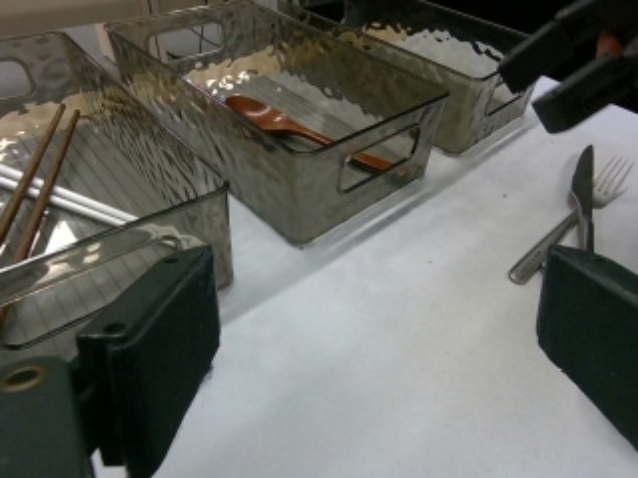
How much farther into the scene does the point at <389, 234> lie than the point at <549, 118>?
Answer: 10.2 cm.
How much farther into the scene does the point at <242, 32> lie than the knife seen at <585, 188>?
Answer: 10.7 cm.
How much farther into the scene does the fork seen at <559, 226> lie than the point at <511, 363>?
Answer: 8.6 cm.
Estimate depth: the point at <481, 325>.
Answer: 26.3 cm.
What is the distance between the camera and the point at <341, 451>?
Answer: 20.6 cm.
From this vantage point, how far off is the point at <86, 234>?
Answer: 29.7 cm.
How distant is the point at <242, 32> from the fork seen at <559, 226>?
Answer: 36.8 cm.
